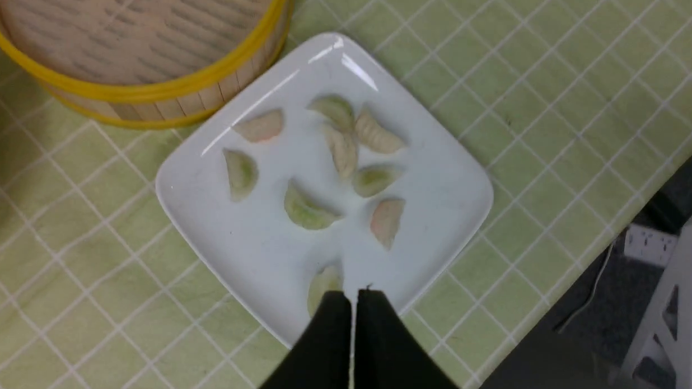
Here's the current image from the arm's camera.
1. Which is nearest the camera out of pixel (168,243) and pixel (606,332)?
Pixel (168,243)
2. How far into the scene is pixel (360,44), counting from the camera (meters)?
0.500 meters
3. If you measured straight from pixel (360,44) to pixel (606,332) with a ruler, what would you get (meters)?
1.031 meters
